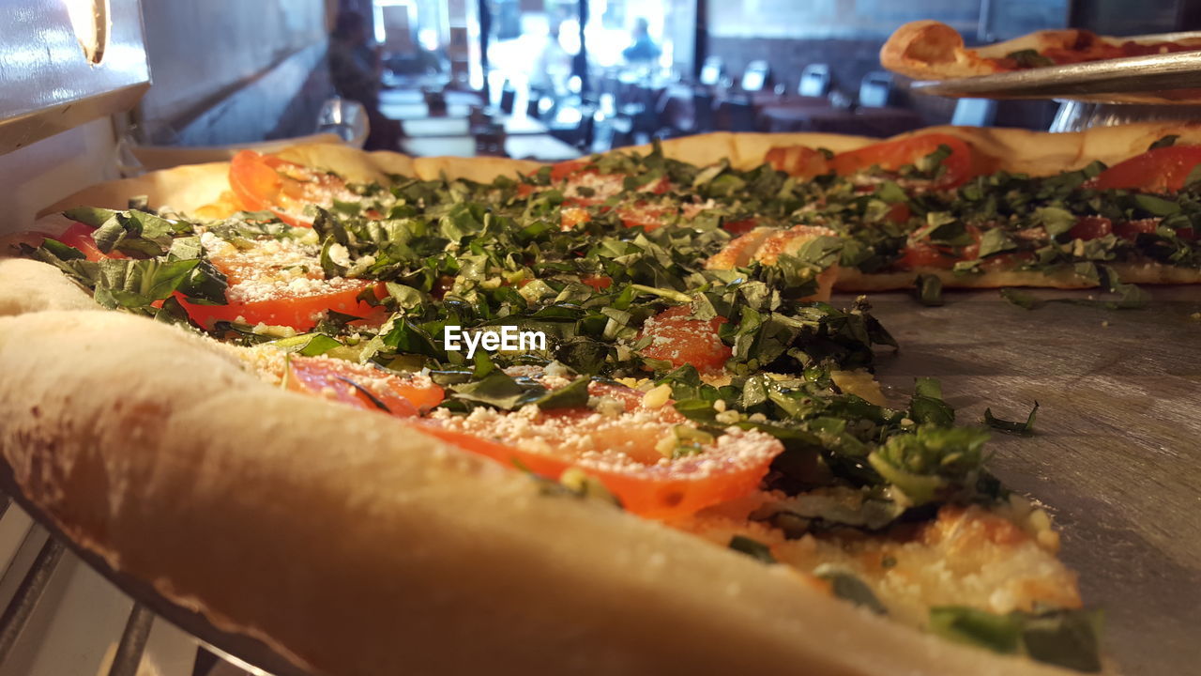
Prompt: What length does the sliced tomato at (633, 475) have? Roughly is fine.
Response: 6 centimetres

